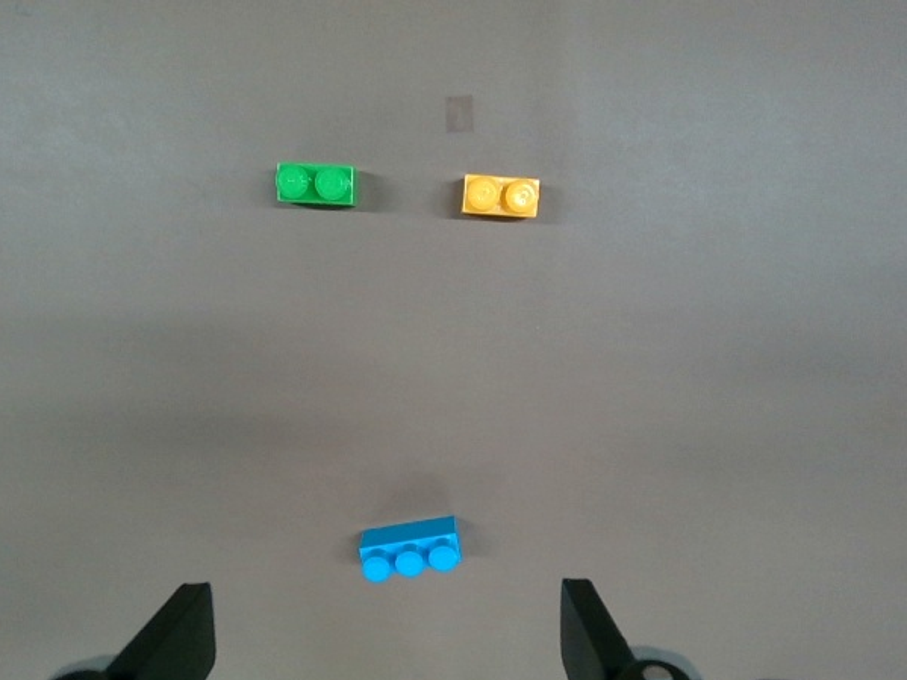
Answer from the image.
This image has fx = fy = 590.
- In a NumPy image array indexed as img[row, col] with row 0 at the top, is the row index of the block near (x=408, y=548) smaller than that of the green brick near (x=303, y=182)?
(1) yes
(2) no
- 2
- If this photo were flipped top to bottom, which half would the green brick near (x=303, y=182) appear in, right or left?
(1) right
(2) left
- 2
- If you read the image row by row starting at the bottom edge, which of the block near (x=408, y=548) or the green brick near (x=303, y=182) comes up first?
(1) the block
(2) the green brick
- 1
